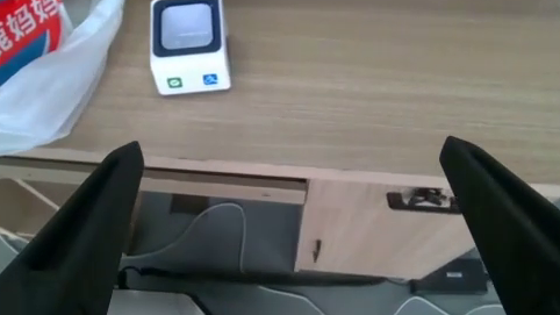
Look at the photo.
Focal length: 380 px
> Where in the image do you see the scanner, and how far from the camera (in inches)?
<192, 78>, 18 in
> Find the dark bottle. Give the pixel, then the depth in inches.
no dark bottle visible
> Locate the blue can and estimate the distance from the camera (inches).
not in frame
